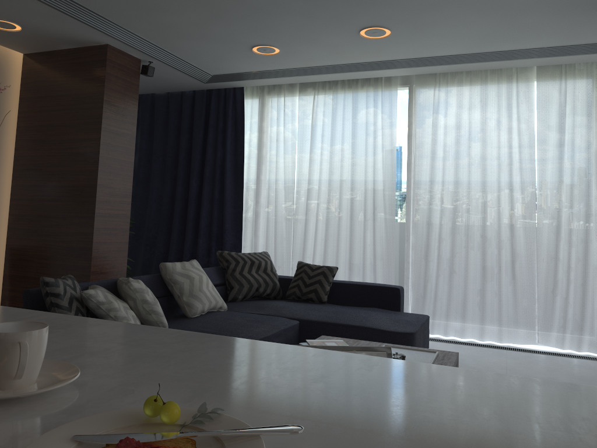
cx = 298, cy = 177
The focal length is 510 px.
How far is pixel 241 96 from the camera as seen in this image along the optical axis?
19.5 ft

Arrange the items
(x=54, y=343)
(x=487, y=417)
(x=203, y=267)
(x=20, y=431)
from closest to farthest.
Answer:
(x=20, y=431)
(x=487, y=417)
(x=54, y=343)
(x=203, y=267)

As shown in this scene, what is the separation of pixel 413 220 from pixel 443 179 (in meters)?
0.49

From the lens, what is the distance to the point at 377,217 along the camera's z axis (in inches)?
207

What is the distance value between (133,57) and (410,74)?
2.72 metres

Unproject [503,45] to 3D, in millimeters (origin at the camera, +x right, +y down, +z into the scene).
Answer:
(1693, -1096, 4253)

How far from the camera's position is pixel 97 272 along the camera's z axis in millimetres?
4501

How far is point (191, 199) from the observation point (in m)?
5.98

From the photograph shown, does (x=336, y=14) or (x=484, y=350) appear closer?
(x=336, y=14)

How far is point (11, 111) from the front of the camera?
5.02 metres

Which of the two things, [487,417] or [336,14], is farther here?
[336,14]

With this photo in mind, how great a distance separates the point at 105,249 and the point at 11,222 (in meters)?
1.03

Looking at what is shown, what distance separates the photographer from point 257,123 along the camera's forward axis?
5.94 meters

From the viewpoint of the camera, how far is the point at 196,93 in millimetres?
6132

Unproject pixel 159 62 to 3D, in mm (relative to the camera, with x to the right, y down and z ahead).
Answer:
(-1373, -1144, 5086)

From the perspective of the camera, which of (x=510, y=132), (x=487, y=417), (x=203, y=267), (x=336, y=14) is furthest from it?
(x=203, y=267)

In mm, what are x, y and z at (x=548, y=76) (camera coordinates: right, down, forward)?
(2311, -940, 4752)

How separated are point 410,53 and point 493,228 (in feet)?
5.91

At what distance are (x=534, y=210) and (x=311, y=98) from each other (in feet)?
8.32

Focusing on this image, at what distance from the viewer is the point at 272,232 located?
572 centimetres

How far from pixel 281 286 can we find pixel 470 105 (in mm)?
2513

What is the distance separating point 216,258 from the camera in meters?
5.87

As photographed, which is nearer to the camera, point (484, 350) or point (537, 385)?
point (537, 385)
